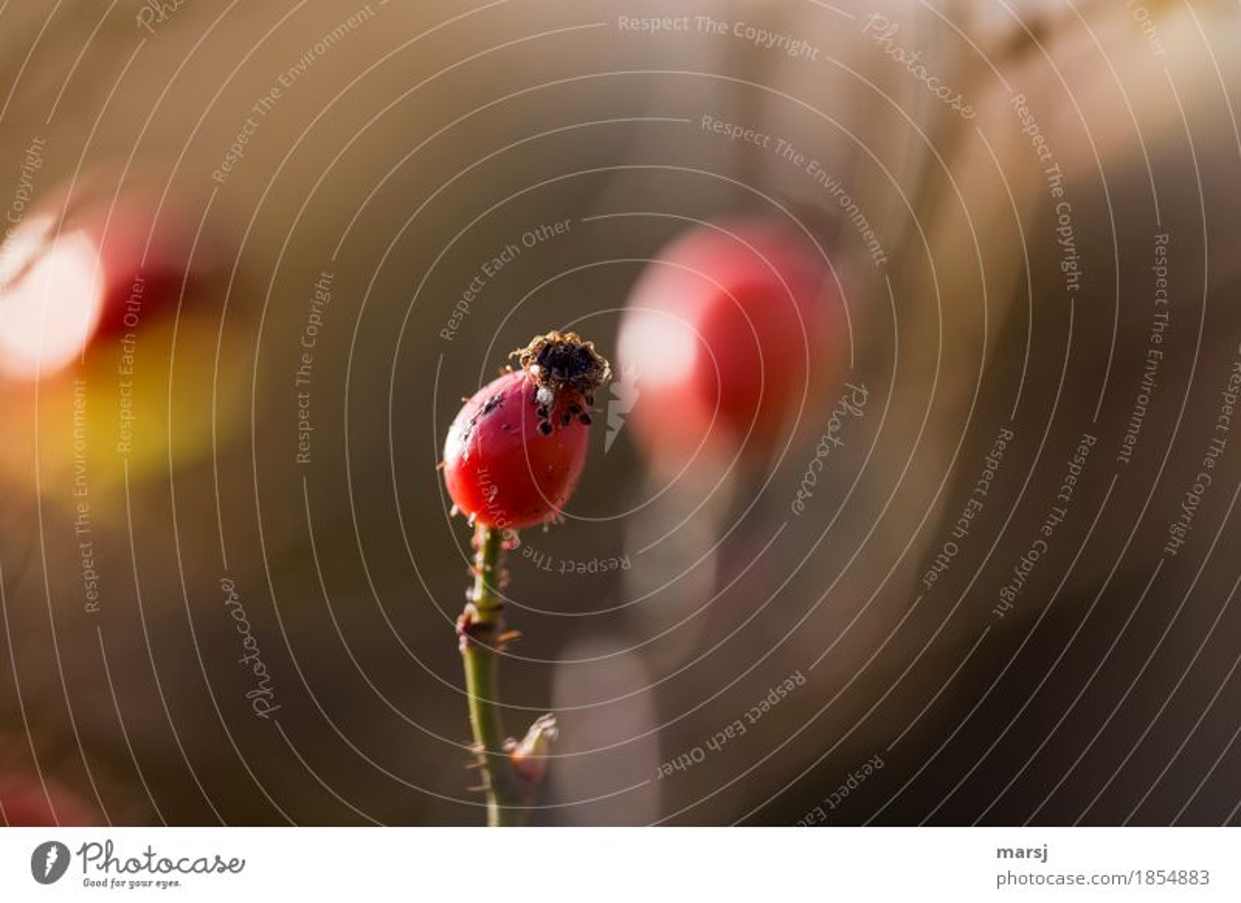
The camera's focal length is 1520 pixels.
<question>In terms of distance from the camera, does the dried sepal crown near (x=563, y=365) exceed pixel (x=801, y=38)? Write 1 for yes and 0 for no.</question>
<answer>0</answer>
<question>what depth is the green stem near (x=486, y=680) at</question>
<answer>0.130 m</answer>
<question>What is the true 3D distance from pixel (x=801, y=38) to the dried sepal crown near (x=563, y=365)?</question>
<answer>0.048 m</answer>
<question>From the camera, how far is pixel (x=227, y=141)?</question>
<answer>0.147 m</answer>
<question>Distance of pixel (x=235, y=714) from the lens?</question>
<answer>0.146 m</answer>
<question>Find the depth of pixel (x=1047, y=481).</question>
<answer>0.150 m</answer>
